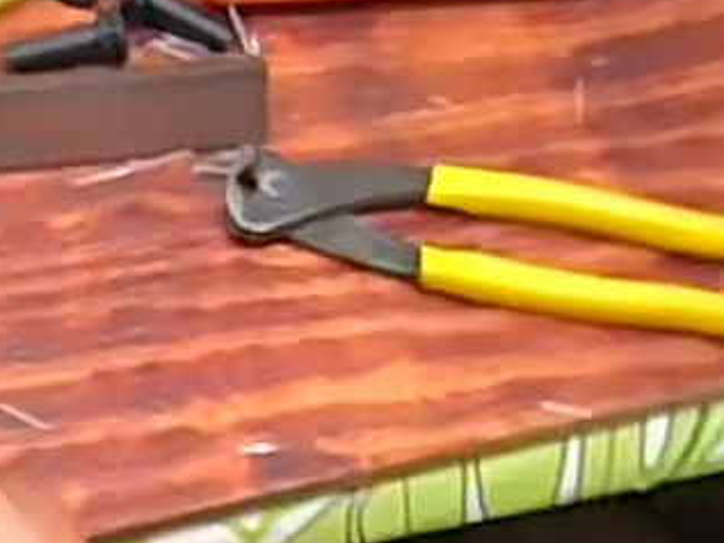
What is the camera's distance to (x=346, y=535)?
448 millimetres

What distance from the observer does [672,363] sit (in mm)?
458

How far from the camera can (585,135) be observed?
1.622ft

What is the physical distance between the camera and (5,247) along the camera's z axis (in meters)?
0.442

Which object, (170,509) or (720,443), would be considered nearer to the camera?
(170,509)

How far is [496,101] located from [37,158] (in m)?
0.150

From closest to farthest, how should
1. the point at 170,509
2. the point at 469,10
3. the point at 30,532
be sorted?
the point at 30,532
the point at 170,509
the point at 469,10

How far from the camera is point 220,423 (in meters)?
0.425

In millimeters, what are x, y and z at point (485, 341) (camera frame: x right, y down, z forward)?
(36, 20, 449)

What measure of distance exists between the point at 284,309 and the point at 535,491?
0.094 metres

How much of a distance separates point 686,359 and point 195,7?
0.621 feet

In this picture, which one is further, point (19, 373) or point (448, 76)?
point (448, 76)

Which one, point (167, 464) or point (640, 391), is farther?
point (640, 391)

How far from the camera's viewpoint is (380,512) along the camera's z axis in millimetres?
447

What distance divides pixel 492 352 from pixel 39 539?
21.3cm

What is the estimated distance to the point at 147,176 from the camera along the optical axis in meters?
0.460

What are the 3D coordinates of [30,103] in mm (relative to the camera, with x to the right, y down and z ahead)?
(-102, -52, 458)

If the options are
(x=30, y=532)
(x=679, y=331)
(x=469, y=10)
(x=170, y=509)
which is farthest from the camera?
(x=469, y=10)

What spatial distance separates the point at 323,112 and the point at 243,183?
45mm

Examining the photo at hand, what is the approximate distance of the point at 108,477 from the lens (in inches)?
16.19

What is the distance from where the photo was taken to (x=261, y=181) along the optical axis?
45.0 centimetres

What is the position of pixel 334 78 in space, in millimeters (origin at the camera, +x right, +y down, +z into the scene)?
(-9, -63, 490)

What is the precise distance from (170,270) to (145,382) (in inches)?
1.50
